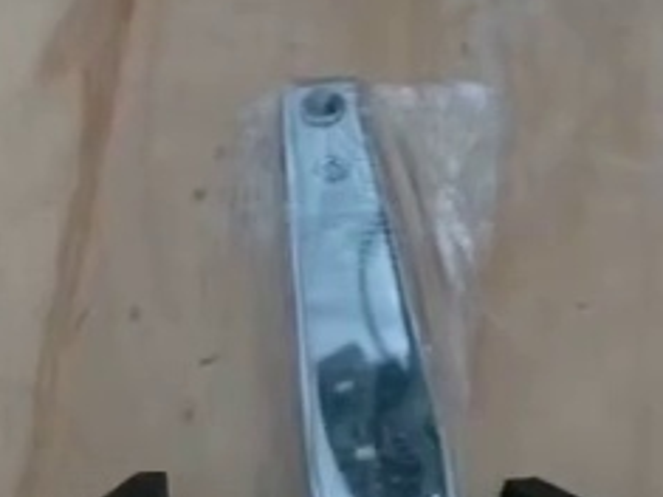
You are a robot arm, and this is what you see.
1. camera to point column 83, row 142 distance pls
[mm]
135 millimeters.
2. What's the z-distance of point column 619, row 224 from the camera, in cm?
13 centimeters.
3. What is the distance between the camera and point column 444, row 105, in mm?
140 millimeters.
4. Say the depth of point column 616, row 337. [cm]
12 centimeters.
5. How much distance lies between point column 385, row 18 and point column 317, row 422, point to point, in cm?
7 centimeters.
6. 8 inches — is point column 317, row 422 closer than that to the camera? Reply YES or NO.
YES.
